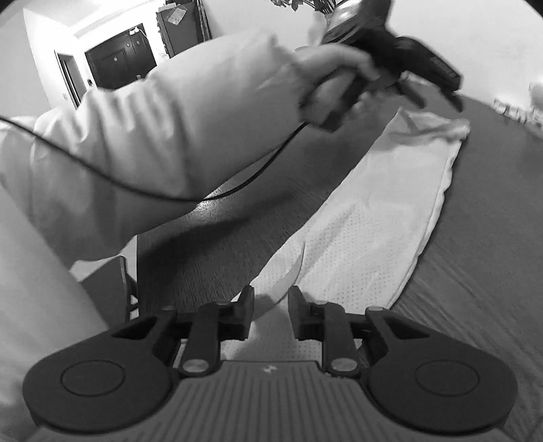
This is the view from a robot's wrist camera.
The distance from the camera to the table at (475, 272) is 15.8 cm.
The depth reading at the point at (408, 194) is 23.1 cm.
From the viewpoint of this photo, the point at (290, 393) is 4.5 cm away.
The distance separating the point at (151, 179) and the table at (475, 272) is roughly 28.4 cm.
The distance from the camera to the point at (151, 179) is 19.0 cm.
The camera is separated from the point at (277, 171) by 34.1 cm.
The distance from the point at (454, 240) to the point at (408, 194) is 6.9 cm.
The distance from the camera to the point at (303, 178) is 31.3 cm.
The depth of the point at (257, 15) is 130.2 cm.
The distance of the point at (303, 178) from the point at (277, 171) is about 4.5 cm.
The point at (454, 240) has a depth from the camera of 18.8 cm.
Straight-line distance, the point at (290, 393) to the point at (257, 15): 199.4 cm.
